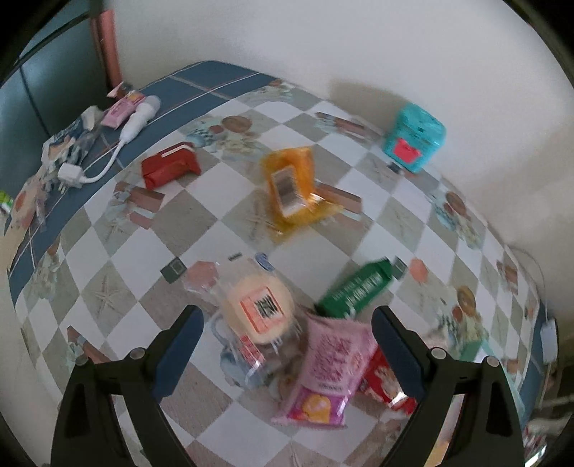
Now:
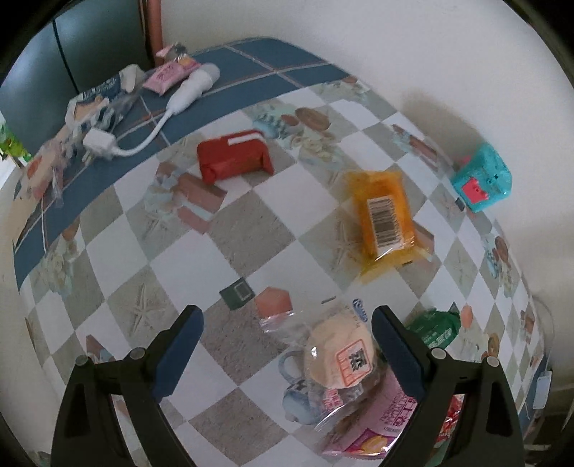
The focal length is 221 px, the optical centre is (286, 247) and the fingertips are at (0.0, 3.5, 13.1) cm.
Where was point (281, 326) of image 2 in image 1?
[209, 291]
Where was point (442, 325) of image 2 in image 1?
[369, 271]
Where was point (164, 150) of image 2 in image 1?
[119, 172]
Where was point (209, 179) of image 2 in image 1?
[150, 187]
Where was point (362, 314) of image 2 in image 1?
[265, 264]
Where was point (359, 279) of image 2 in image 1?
[279, 244]
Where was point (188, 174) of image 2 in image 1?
[137, 187]
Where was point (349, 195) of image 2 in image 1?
[265, 177]
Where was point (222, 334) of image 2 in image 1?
[164, 305]
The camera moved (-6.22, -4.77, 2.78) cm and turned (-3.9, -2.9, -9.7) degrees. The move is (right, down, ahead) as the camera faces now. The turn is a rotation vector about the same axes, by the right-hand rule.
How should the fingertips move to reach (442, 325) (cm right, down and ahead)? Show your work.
In image 1: (369, 271)
Lens distortion: too large to triangulate
Depth ≈ 14.8 cm
Right of the camera ≈ 13.7 cm
Down from the camera ≈ 6.9 cm
From the fingertips = (right, down, depth) - fingertips = (13.7, 6.9, 14.8) - (0.0, 3.5, 13.1) = (13.7, 3.4, 1.7) cm
Is that point where the fingertips would close? no
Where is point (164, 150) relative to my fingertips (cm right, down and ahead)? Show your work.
In image 1: (119, 172)
Lens distortion: too large to triangulate
Depth ≈ 21.1 cm
Right of the camera ≈ -14.2 cm
Down from the camera ≈ -11.3 cm
From the fingertips = (right, down, depth) - fingertips = (-14.2, -11.3, 21.1) - (0.0, 3.5, 13.1) = (-14.2, -14.8, 8.0) cm
Is that point where the fingertips would close? no
